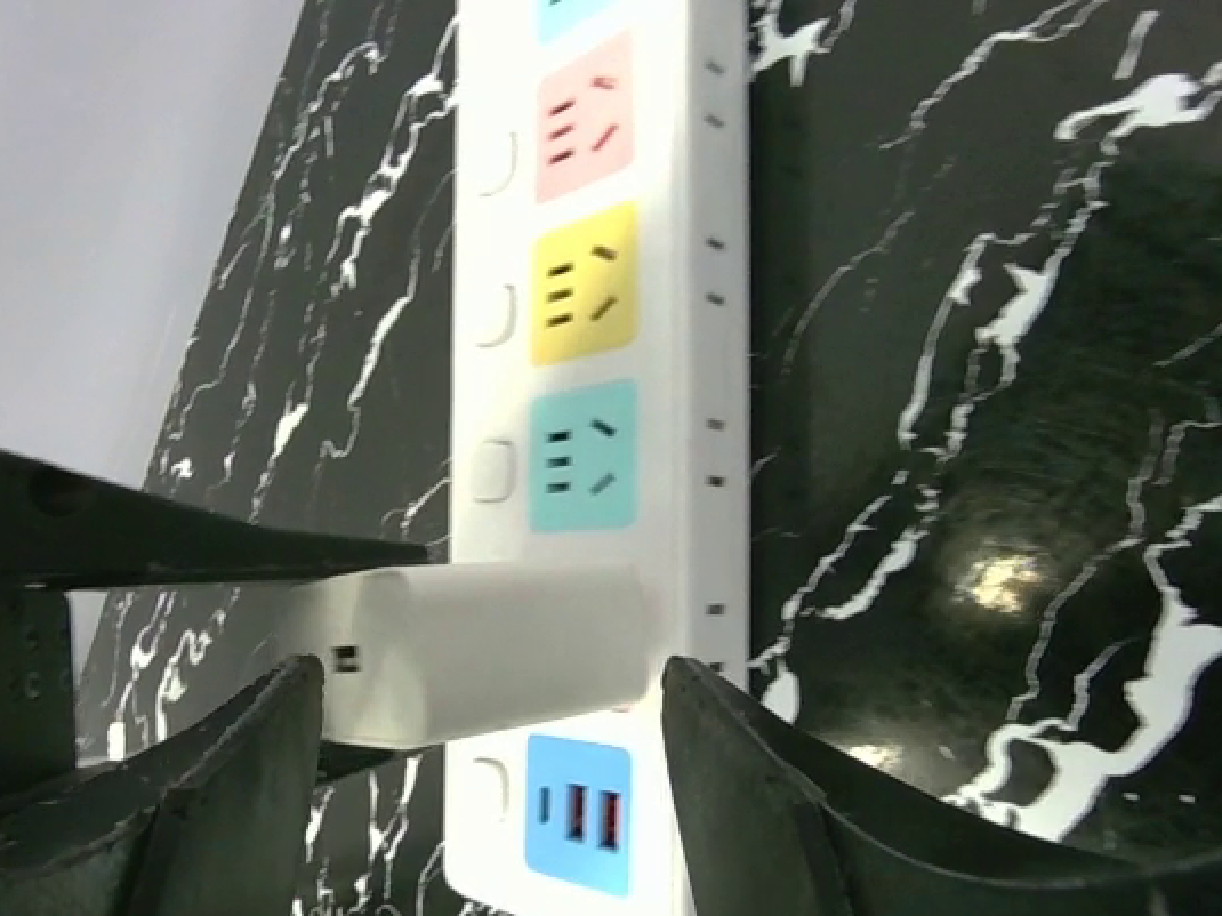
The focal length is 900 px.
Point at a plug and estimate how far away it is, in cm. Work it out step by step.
Location: (437, 652)
Edge pixels: (449, 564), (477, 733)
Span in the image = sqrt((477 - 449)**2 + (733 - 564)**2) = 171 px
Physical span ~ 3.1 cm
Depth = focal length * physical span / span in the image = 900 * 3.1 / 171 = 16.3 cm
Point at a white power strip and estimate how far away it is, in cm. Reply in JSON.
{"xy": [599, 421], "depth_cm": 21.0}
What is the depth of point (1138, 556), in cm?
15.7
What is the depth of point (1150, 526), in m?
0.156
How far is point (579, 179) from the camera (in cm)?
21.8
